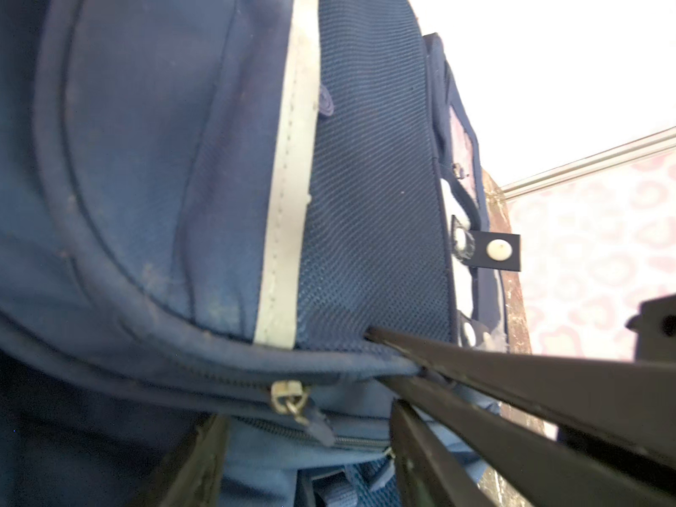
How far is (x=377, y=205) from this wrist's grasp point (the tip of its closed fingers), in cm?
8.1

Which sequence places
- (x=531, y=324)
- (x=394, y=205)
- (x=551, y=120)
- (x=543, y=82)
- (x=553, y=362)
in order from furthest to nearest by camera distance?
(x=531, y=324) > (x=551, y=120) > (x=543, y=82) > (x=394, y=205) > (x=553, y=362)

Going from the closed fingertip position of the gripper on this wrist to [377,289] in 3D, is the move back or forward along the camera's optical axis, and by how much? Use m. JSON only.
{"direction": "forward", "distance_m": 0.018}

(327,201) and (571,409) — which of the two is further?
(327,201)

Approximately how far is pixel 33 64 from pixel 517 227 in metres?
0.933

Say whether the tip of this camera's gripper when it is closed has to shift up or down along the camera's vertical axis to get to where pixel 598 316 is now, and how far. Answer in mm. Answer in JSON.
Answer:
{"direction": "down", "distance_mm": 74}

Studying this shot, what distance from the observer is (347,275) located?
0.100m

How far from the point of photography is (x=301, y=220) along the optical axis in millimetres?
70

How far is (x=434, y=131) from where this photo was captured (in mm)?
192

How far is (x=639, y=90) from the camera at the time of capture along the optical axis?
1.878 ft

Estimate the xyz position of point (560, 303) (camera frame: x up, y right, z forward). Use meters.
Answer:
(-0.109, 0.508, 0.716)

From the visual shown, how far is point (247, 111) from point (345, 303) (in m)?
0.061

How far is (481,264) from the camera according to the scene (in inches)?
6.86

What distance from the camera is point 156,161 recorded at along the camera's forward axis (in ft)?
0.186

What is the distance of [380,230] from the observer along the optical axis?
12.2cm

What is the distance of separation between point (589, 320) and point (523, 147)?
38.1cm

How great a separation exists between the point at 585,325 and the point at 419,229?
2.439ft

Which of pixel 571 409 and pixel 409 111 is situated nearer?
pixel 571 409

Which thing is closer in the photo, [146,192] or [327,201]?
[146,192]

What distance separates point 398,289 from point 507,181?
827 millimetres

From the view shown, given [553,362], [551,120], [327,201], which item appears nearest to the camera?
[553,362]

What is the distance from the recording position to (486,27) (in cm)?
46.3

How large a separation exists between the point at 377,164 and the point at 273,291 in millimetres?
89

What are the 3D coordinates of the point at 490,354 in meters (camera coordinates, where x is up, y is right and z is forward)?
(-0.025, 0.040, 0.080)

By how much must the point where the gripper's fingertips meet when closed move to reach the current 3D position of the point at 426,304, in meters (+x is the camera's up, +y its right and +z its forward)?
(0.029, 0.050, 0.040)

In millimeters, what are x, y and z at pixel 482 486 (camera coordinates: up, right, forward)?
(-270, 177, 374)

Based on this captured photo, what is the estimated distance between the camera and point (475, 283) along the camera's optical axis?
177 millimetres
